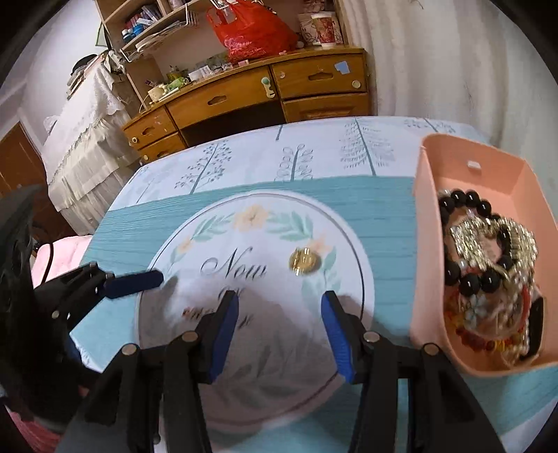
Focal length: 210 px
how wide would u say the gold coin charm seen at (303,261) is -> 2.1 cm
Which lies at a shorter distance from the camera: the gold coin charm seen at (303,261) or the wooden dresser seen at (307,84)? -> the gold coin charm
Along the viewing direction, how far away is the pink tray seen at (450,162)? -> 13.9 cm
